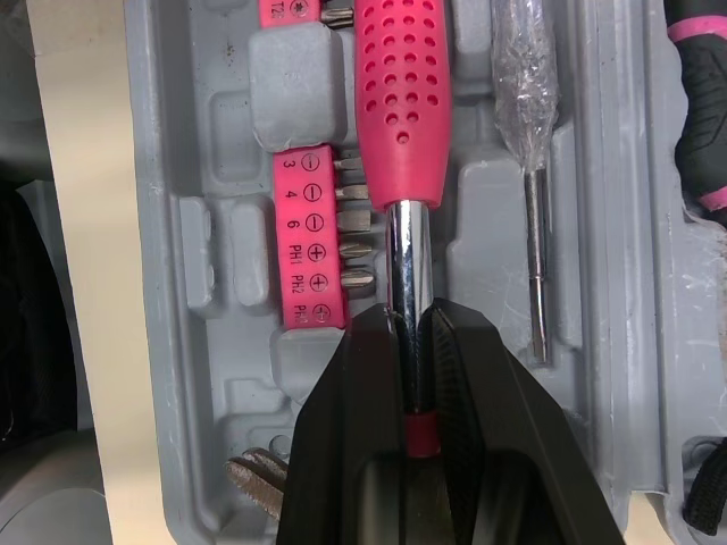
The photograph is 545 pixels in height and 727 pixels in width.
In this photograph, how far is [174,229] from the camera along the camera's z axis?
117mm

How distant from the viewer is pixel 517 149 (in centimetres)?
11.0

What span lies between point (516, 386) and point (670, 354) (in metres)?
0.065

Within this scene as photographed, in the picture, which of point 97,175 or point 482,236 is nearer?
point 482,236

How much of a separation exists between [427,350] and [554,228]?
1.77 inches

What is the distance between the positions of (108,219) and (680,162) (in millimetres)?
157

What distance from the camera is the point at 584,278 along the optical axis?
108mm

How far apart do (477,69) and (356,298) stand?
66 mm

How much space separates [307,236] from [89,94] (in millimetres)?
85

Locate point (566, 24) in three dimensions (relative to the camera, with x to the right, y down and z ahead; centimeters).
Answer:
(4.8, -5.9, 10.6)

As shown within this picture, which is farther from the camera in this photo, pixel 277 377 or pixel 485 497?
pixel 277 377

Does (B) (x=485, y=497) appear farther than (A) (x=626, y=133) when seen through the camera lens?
No

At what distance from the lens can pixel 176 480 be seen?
4.56 inches

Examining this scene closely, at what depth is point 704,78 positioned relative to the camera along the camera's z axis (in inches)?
4.08

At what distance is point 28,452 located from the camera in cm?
21.9

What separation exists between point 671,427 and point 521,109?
85mm

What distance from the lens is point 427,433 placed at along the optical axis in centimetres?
9.2

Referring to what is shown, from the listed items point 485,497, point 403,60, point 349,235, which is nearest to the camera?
point 485,497

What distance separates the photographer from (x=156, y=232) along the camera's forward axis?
0.114m

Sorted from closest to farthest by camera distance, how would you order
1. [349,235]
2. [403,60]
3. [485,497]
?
[485,497]
[403,60]
[349,235]

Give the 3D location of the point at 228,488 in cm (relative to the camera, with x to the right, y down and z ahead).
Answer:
(-3.9, 6.2, 12.6)

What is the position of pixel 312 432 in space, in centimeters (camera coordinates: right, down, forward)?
(-0.8, 2.4, 6.6)

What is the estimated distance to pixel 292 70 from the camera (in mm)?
111
